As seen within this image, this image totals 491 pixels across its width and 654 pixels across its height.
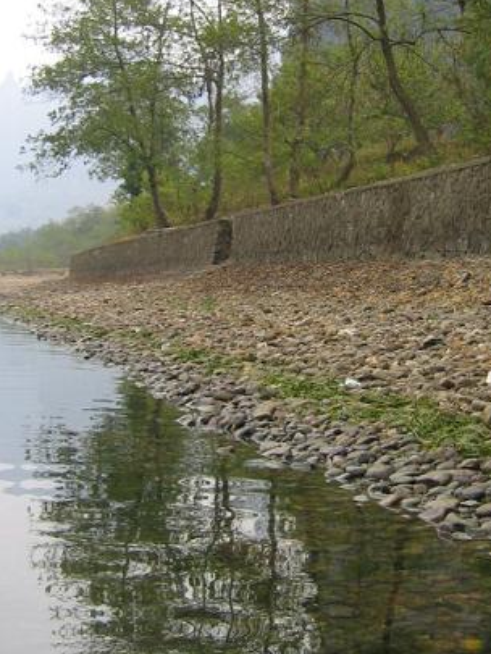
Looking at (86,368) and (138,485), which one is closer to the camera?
(138,485)

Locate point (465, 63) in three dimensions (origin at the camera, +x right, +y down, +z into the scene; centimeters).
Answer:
(494, -590, 2435)

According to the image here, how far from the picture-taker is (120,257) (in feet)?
140

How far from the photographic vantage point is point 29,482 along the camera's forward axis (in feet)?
23.3

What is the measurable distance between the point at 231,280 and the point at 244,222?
4.70 metres

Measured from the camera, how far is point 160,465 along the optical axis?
736cm

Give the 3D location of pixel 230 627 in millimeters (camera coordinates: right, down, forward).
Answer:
(-56, 1103, 4085)

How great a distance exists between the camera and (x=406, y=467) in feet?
21.0

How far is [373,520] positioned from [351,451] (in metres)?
1.37

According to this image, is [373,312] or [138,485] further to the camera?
[373,312]

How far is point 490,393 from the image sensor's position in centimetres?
746

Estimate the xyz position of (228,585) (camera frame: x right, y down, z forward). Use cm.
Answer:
(-7, 108, 465)

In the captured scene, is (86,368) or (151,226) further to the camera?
(151,226)

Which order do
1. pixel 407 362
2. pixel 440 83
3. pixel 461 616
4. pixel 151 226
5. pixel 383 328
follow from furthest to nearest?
pixel 151 226, pixel 440 83, pixel 383 328, pixel 407 362, pixel 461 616

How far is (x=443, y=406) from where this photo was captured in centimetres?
733

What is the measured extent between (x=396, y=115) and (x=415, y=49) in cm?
221

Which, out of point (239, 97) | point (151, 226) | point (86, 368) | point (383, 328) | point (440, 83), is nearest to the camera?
point (383, 328)

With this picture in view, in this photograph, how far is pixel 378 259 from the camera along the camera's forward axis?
19.4m

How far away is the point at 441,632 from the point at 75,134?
130ft

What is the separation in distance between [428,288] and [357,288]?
2.11 m

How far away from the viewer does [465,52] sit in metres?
23.5

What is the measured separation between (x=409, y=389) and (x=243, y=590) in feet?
12.7

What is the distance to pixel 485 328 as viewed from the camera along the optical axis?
10458 millimetres
